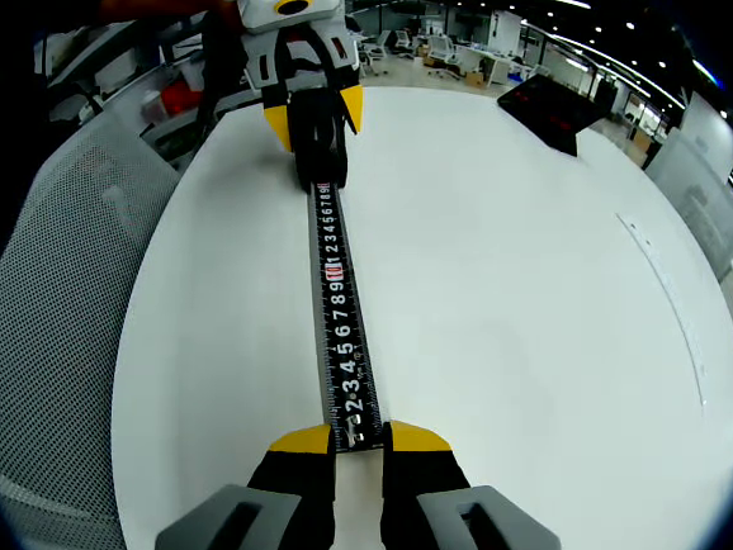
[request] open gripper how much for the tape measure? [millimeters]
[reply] 25 mm
